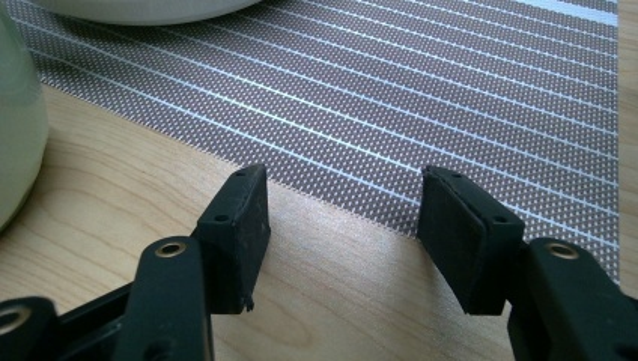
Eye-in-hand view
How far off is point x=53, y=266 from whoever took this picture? 0.101 metres
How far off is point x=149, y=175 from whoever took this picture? 0.117 metres
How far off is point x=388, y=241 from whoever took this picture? 0.107 metres
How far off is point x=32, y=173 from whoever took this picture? 0.101 metres
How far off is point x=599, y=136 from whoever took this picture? 0.130 metres
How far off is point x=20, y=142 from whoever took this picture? 0.092 metres
